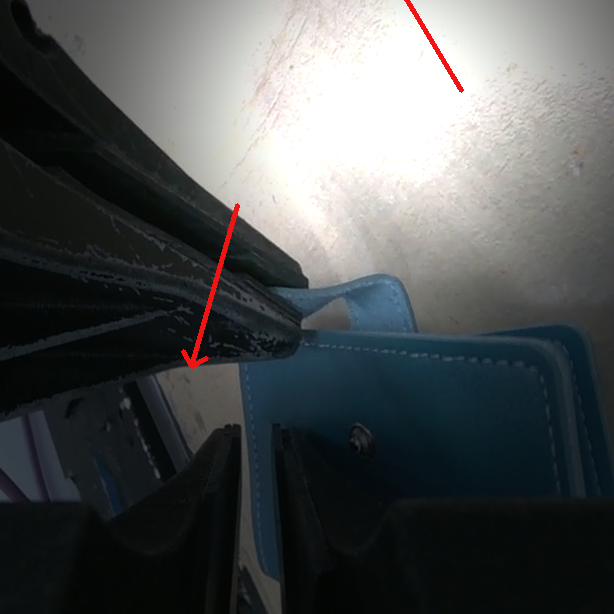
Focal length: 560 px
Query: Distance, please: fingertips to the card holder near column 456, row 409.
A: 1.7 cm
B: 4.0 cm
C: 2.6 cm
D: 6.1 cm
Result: D
